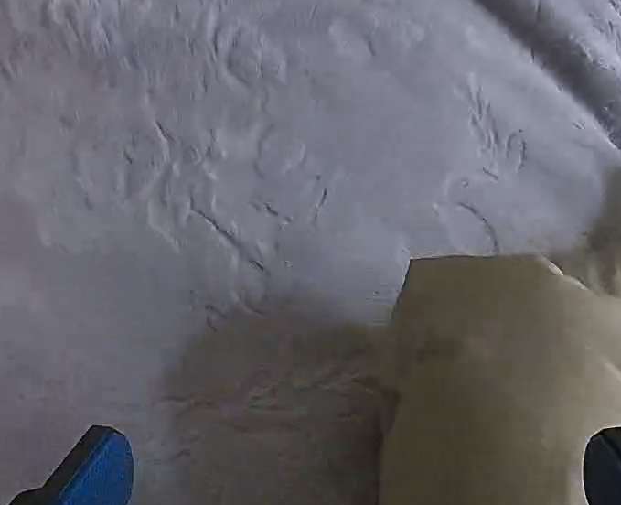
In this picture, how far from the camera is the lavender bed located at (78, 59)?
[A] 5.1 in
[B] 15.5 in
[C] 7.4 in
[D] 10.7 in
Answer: C
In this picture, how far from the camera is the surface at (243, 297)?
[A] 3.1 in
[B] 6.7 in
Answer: B
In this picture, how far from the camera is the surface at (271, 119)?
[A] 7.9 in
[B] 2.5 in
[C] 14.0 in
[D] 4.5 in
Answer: A
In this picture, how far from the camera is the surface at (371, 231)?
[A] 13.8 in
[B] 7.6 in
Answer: B
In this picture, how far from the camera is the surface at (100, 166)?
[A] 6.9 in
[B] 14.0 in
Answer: A
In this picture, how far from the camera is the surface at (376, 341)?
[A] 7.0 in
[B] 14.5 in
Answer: A
